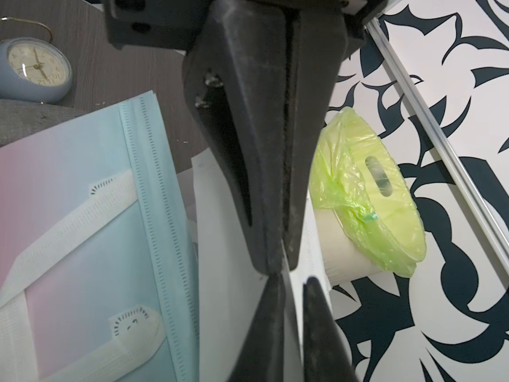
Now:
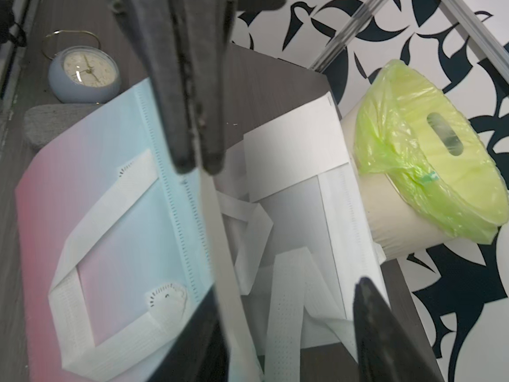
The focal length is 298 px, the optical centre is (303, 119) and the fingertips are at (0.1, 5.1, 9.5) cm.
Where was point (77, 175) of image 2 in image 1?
[36, 188]
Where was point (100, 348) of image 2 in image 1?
[50, 378]
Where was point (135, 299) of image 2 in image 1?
[98, 325]
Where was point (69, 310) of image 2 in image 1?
[10, 337]
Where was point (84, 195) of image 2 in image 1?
[42, 211]
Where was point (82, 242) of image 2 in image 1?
[37, 264]
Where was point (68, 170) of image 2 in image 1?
[22, 180]
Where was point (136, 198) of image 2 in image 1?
[109, 219]
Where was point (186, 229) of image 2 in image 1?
[164, 253]
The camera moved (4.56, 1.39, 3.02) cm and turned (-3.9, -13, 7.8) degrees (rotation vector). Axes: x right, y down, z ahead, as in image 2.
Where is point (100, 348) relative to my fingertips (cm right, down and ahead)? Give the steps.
Match in image 1: (50, 378)
Lens distortion: small
Corrected for the turn = (50, 378) rotated by (3.9, 13, -7.8) degrees = (186, 337)
Parallax in x = 186 − 100 = 86 px
Pixels from centre = 186 − 303 = -117 px
Depth = (focal length × move right − pixels from centre × move ahead) / parallax = (298 × 4.56 − (-117) × 3.02) / 86 = (1358.88 − (-353.34)) / 86 = 1712.22 / 86 = 19.9 cm
Right of the camera ≈ -13.5 cm
Down from the camera ≈ 14.3 cm
From the fingertips = (right, down, depth) − fingertips = (-13.5, 14.3, 19.9) − (0.1, 5.1, 9.5) = (-13.6, 9.2, 10.4) cm
If I closed now, would that point be between the fingertips? no
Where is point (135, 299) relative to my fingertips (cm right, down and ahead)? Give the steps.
Match in image 1: (98, 325)
Lens distortion: small
Corrected for the turn = (98, 325) rotated by (3.9, 13, -7.8) degrees = (214, 295)
Parallax in x = 214 − 135 = 79 px
Pixels from centre = 214 − 303 = -89 px
Depth = (focal length × move right − pixels from centre × move ahead) / parallax = (298 × 4.56 − (-89) × 3.02) / 79 = (1358.88 − (-268.78)) / 79 = 1627.66 / 79 = 20.6 cm
Right of the camera ≈ -11.6 cm
Down from the camera ≈ 11.6 cm
From the fingertips = (right, down, depth) − fingertips = (-11.6, 11.6, 20.6) − (0.1, 5.1, 9.5) = (-11.7, 6.5, 11.1) cm
If I closed now, would that point be between the fingertips? no
